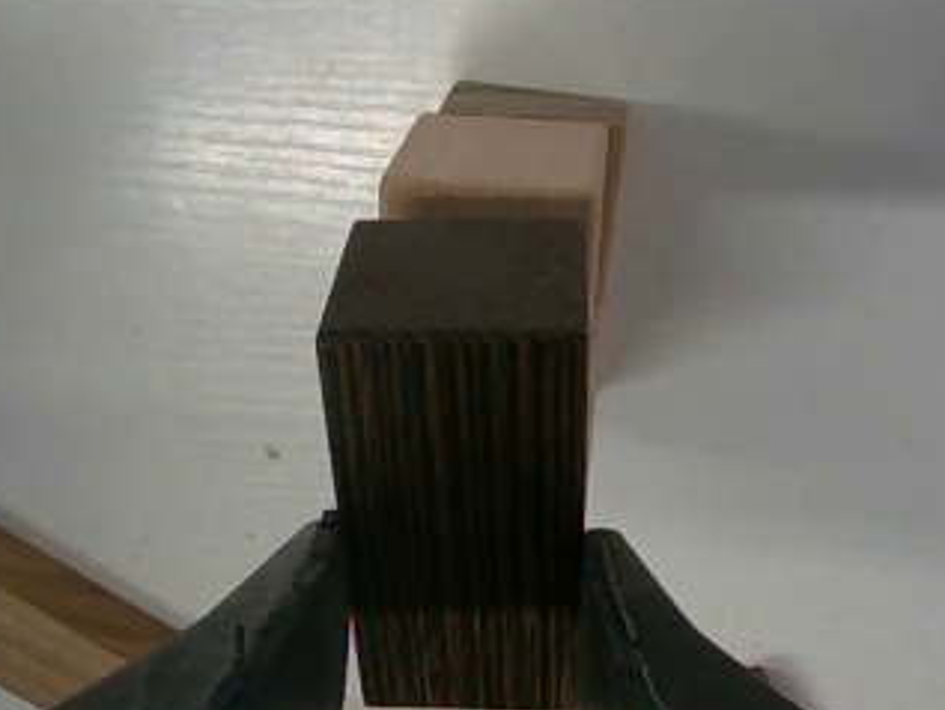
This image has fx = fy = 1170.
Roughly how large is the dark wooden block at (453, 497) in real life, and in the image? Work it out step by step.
Real span: about 6.4 cm
Endpoints: (453, 219), (453, 705)
Span in the image = 705 - 219 = 486 px
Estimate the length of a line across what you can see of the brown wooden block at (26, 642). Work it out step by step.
Real span: about 3.2 cm
Endpoints: (2, 685), (70, 569)
Span in the image = sqrt((70 - 2)^2 + (685 - 569)^2) = 134 px
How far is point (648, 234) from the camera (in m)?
0.20
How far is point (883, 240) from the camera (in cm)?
20.1
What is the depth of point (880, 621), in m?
0.24
